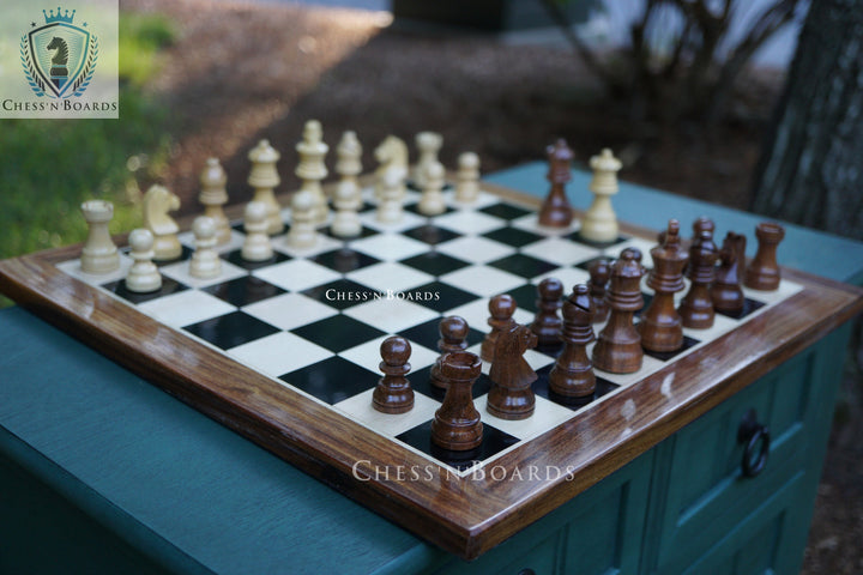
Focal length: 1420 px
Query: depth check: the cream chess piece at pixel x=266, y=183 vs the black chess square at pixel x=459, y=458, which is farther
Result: The cream chess piece.
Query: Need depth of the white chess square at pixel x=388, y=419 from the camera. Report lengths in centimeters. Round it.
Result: Approximately 87 centimeters.
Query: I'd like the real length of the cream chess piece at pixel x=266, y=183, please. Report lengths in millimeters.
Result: Approximately 77 millimeters.
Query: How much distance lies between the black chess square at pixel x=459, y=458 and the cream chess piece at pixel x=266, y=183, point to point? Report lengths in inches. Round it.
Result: Approximately 15 inches.
